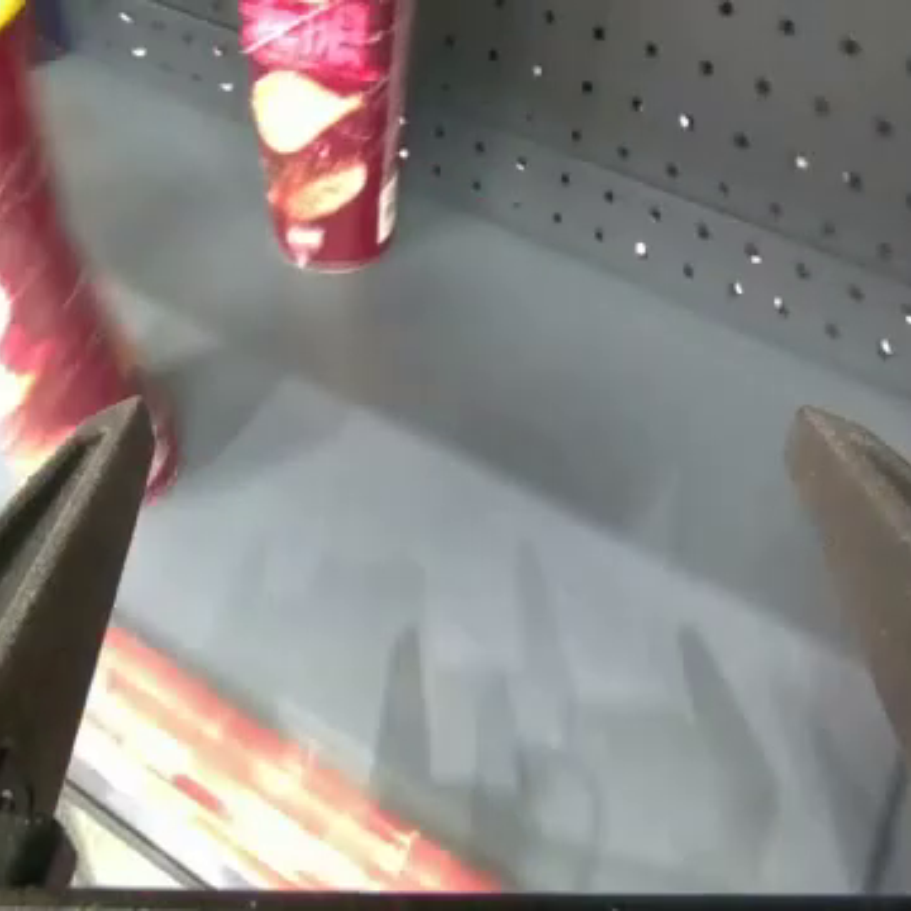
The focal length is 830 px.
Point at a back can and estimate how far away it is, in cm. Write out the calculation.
Location: (325, 127)
Edges: (259, 136), (401, 136)
Apparent size = 401 - 259 = 142 px
Real size ~ 6.8 cm
Distance from the camera = focal length * real size / apparent size = 830 * 6.8 / 142 = 39.7 cm
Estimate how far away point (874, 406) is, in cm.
40.9
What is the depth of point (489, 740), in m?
0.31
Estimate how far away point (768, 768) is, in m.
0.31
